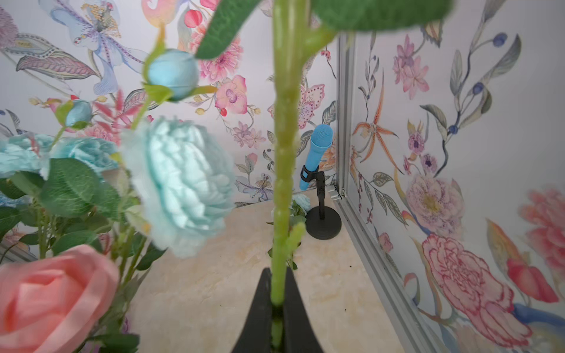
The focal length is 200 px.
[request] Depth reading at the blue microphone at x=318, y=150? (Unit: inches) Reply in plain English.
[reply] Maybe 17.6 inches.
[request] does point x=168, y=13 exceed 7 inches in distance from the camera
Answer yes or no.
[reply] yes
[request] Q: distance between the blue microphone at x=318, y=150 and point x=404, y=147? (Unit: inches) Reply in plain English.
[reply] Best guess: 6.6 inches.
